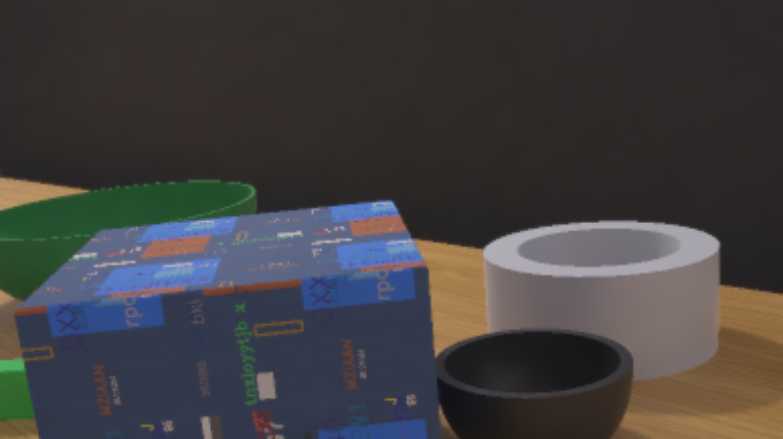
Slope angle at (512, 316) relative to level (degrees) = 90
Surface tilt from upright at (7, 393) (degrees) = 0
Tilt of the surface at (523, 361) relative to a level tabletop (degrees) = 79
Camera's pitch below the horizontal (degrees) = 11
